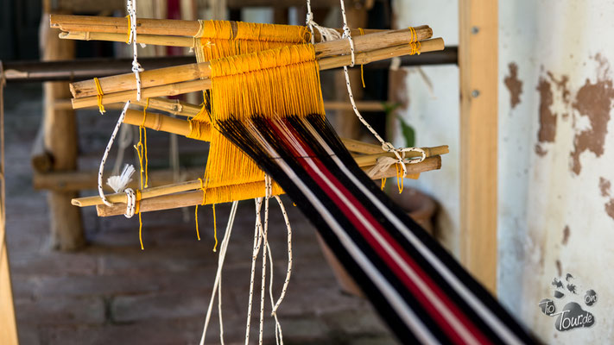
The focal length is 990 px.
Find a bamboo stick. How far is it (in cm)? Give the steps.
Position in the image: (206, 82)
Edge pixels: (74, 105), (442, 43)
Span in the image = sqrt((442 - 74)^2 + (105 - 43)^2) = 373 px
Real span: about 39.7 cm
Depth = focal length * real span / span in the image = 990 * 39.7 / 373 = 105.4 cm
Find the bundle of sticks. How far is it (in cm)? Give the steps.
Position in the image: (202, 80)
Edge pixels: (74, 94), (440, 49)
Span in the image = sqrt((440 - 74)^2 + (94 - 49)^2) = 369 px
Real span: about 39.7 cm
Depth = focal length * real span / span in the image = 990 * 39.7 / 369 = 106.5 cm
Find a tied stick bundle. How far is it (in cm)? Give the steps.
Position in the image: (204, 75)
Edge pixels: (76, 106), (442, 47)
Span in the image = sqrt((442 - 76)^2 + (106 - 47)^2) = 371 px
Real span: about 40.6 cm
Depth = focal length * real span / span in the image = 990 * 40.6 / 371 = 108.3 cm
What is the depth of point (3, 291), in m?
1.245
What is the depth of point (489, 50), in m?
1.371
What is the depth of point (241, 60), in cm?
105.9
